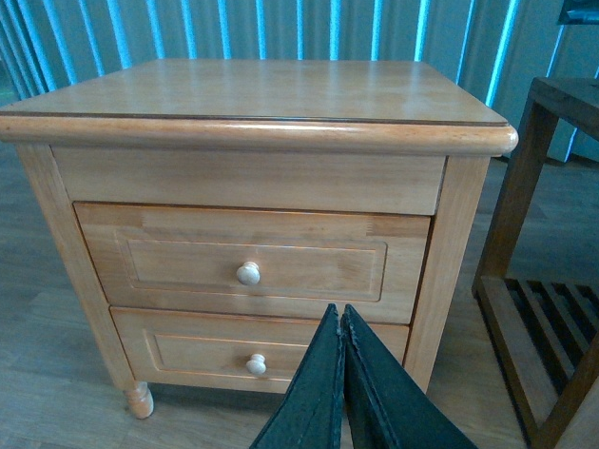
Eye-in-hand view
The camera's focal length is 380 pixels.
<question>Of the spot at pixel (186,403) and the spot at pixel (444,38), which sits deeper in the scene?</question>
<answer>spot at pixel (444,38)</answer>
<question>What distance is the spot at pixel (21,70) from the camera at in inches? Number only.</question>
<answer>67.1</answer>
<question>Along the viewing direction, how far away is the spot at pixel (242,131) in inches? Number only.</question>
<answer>12.9</answer>
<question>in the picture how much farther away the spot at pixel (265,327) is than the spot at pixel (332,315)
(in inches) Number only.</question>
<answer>14.7</answer>
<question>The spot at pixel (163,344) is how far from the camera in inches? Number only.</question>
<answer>19.8</answer>
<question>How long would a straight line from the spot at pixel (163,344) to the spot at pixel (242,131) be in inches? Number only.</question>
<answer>12.9</answer>
